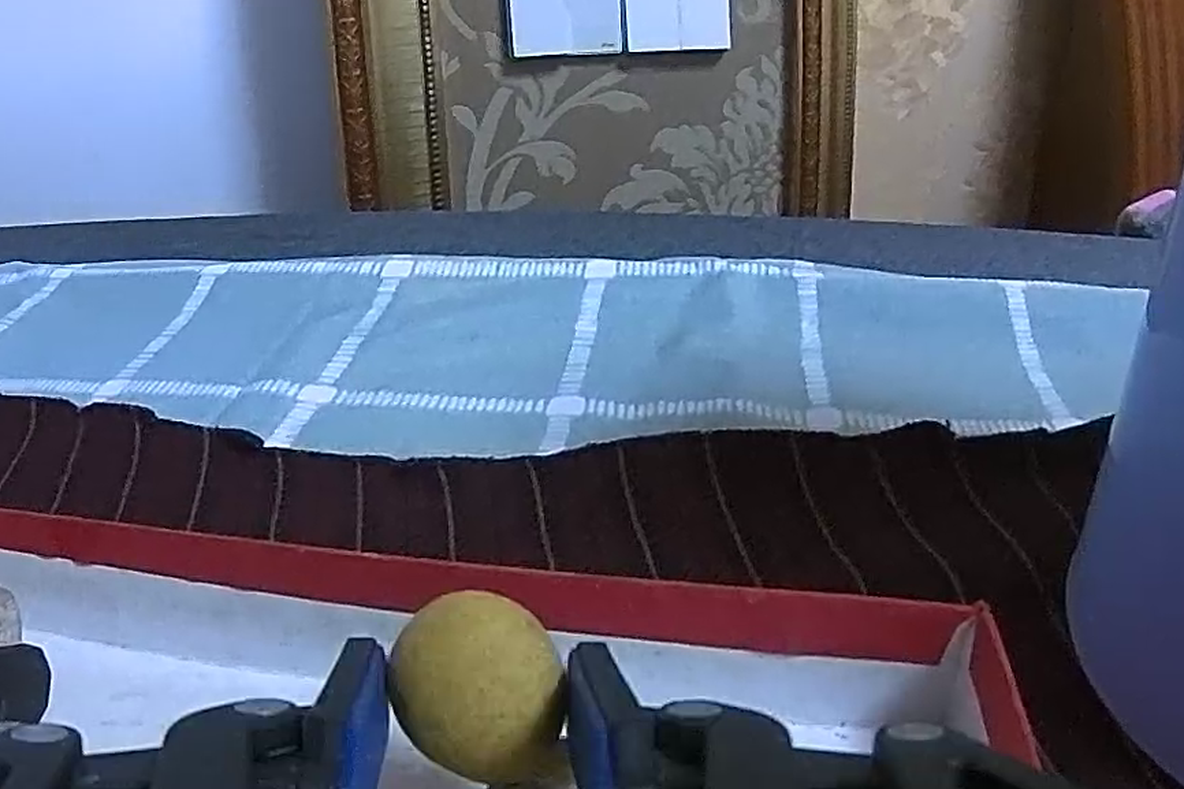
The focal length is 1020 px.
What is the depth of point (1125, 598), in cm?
20.2
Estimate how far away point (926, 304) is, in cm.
39.4
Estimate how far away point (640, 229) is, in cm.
48.4
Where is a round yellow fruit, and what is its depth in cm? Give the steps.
Location: (475, 673)
Endpoints: (476, 591), (476, 780)
Span in pixels = 780 − 591 = 189 px
Real span ≈ 2.7 cm
Distance = focal length × real span / span in pixels = 1020 × 2.7 / 189 = 14.6 cm
